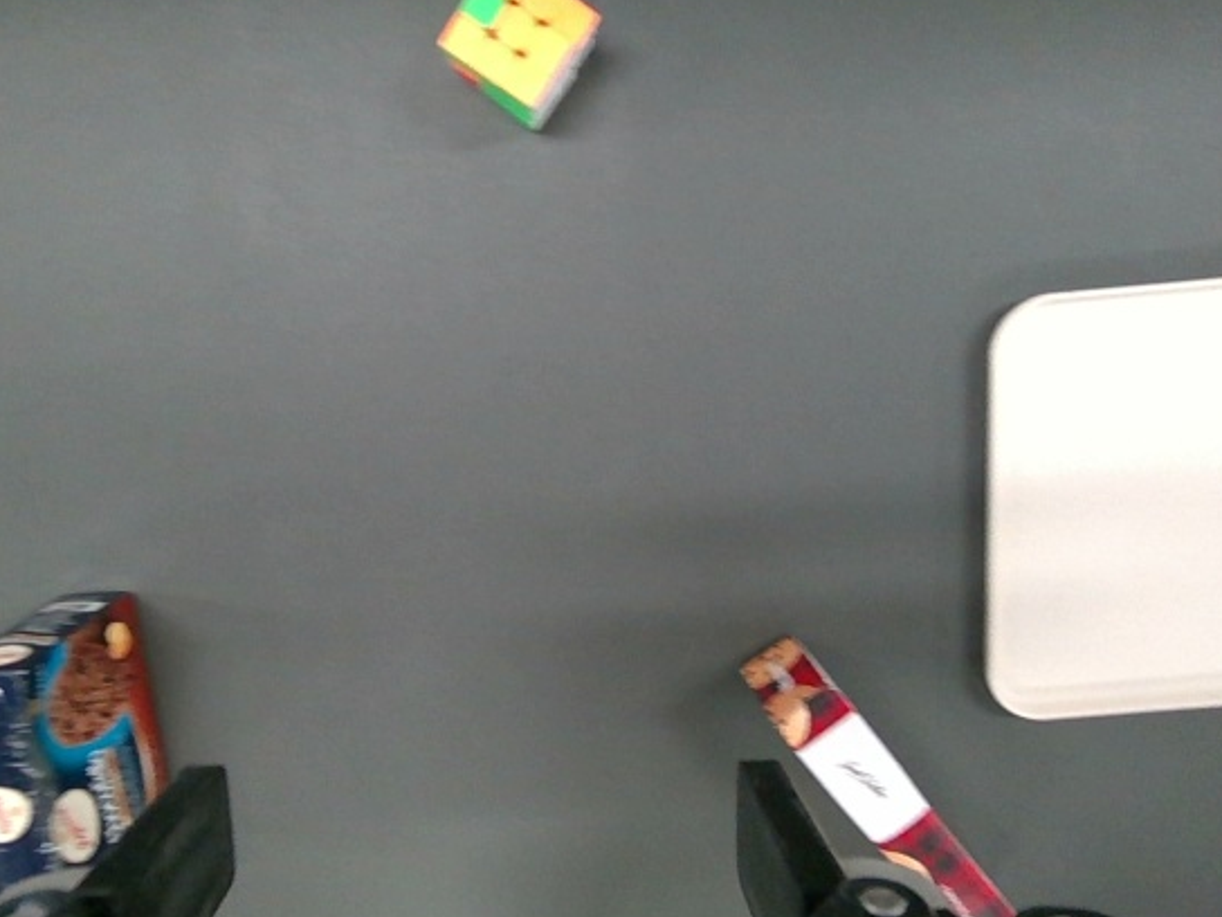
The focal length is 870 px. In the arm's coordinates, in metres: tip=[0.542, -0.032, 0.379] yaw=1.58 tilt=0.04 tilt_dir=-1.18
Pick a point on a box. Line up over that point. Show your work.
Box: at (52, 700)
Where the gripper would land: (539, 461)
Error right in the picture ≈ -0.254 m
Error up in the picture ≈ -0.111 m
Picture right, in the arm's axes = (cos(yaw), sin(yaw)) = (cos(1.58), sin(1.58)) = (-0.009, 1.000)
Picture up, in the arm's axes = (-sin(yaw), cos(yaw)) = (-1.000, -0.009)
Move = error right × picture right + error up × picture up = -0.254 × (-0.009, 1.000) + (-0.111) × (-1.000, -0.009) = (0.113, -0.253) m
New position = tip + move = (0.542, -0.032) + (0.113, -0.253) = (0.655, -0.285) m
Length of the move = √(0.113² + (-0.253)²) = 0.277 m
Lined up to begin with (within 0.02 m)? 0.277 ≥ 0.02, so no
